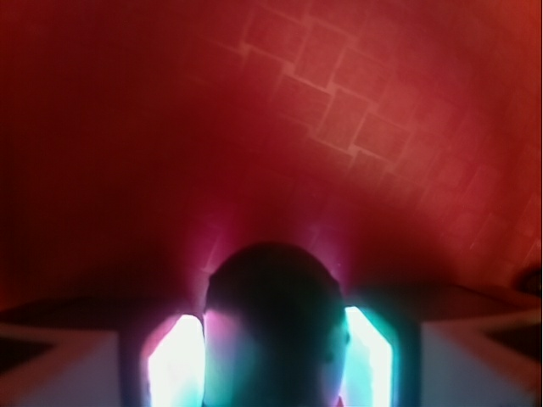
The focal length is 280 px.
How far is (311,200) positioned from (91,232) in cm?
5.2

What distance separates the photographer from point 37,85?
5.6 centimetres

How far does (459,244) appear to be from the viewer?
67 mm

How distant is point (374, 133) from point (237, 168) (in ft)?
0.101

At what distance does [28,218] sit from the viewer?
0.063 meters

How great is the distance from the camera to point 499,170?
63mm

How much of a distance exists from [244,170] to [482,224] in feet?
0.199

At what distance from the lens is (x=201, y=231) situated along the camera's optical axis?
0.213 feet

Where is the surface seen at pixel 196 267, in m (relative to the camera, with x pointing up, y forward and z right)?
(-0.014, 0.067, -0.015)

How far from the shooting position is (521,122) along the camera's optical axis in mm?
61

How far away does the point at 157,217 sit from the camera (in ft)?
0.210

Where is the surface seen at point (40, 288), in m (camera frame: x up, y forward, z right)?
(-0.021, 0.068, -0.056)

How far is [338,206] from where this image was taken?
0.211 ft

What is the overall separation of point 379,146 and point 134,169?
0.054 m

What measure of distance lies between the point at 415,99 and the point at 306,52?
26 mm

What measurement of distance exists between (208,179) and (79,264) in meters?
0.039

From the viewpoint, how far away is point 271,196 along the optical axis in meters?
0.063

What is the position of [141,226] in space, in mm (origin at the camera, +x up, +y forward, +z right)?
(-4, 64, -27)
